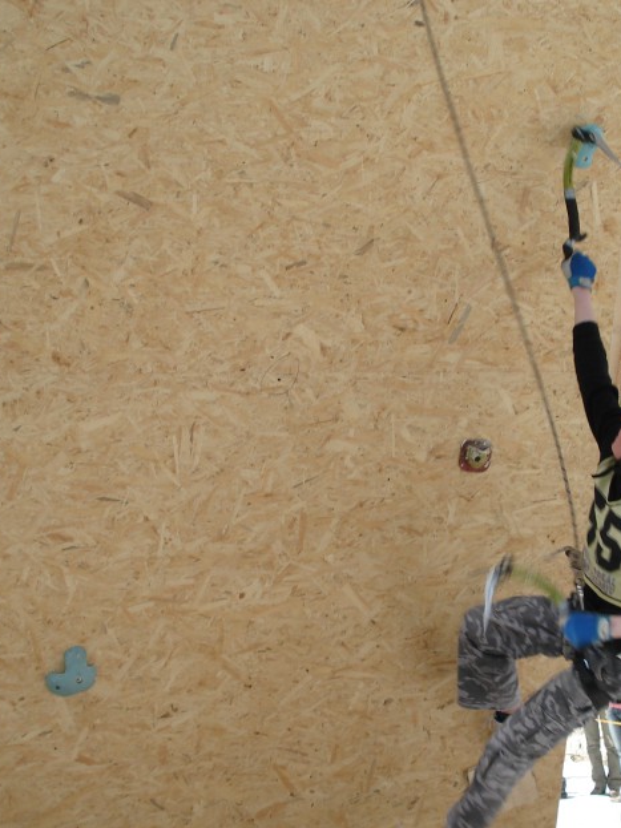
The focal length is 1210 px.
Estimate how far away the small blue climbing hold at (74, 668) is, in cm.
458.6
